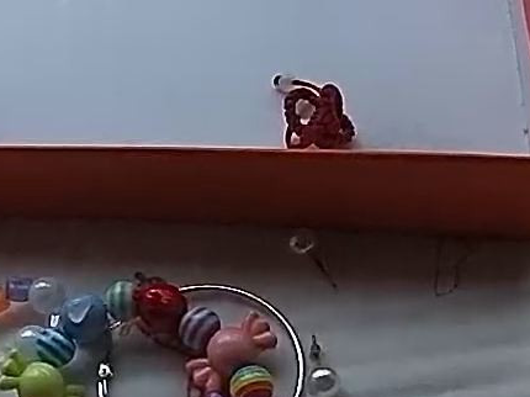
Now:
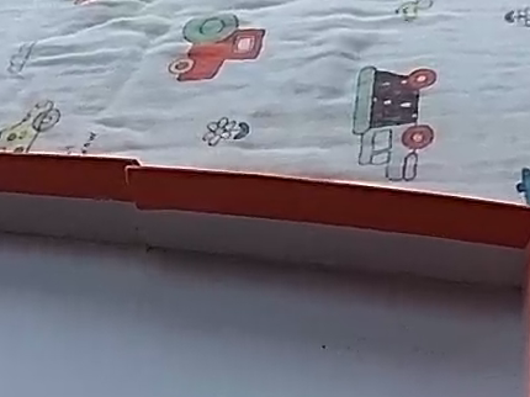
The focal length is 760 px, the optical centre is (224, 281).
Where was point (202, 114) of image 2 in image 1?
out of view
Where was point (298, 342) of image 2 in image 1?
out of view
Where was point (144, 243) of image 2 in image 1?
out of view
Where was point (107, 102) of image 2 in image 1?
out of view
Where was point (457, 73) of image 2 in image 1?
out of view
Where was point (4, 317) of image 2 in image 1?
out of view
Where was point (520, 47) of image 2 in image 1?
out of view
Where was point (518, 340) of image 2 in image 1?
out of view
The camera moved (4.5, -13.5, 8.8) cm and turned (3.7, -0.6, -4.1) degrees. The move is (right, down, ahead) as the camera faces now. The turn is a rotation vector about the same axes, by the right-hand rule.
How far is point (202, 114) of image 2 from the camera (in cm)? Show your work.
Match in image 1: out of view, so can't triangulate
Estimated depth: about 26.7 cm
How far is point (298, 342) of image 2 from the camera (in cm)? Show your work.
Match in image 1: out of view, so can't triangulate
Estimated depth: about 20.0 cm
